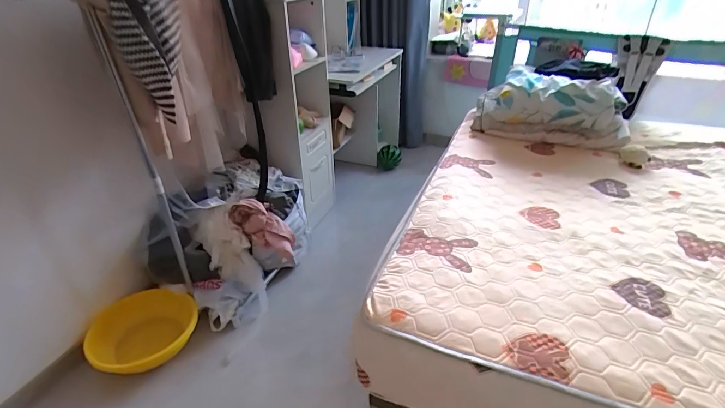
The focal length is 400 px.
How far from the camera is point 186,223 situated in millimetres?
1536

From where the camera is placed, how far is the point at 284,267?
1821 mm

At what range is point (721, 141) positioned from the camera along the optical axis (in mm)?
1817

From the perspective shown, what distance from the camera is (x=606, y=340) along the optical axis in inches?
35.69

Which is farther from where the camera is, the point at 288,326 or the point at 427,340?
the point at 288,326

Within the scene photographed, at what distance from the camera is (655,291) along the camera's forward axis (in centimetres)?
103.6

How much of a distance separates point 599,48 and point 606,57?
6.1 cm

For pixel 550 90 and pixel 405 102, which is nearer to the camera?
pixel 550 90

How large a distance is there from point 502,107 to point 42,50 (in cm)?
163.2

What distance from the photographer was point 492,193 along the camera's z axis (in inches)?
56.35

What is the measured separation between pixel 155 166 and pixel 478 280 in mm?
1084

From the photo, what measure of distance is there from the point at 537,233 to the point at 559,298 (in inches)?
11.10

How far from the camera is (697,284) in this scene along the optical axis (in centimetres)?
106.4

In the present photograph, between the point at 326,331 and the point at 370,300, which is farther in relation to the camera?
the point at 326,331

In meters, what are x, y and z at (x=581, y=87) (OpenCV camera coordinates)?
(0.932, -0.498, 1.717)

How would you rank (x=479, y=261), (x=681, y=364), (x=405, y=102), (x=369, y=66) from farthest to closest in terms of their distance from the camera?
(x=405, y=102)
(x=369, y=66)
(x=479, y=261)
(x=681, y=364)

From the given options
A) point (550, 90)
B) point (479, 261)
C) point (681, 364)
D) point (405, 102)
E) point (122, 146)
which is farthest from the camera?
point (405, 102)

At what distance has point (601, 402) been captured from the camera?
78.7 cm

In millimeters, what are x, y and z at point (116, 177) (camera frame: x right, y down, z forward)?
(-847, -91, 1390)

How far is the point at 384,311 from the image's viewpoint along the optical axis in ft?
3.184

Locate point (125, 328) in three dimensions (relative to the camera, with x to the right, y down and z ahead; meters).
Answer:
(-0.873, 0.458, 1.481)

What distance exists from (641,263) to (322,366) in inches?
42.05

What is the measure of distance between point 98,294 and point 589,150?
2010 mm
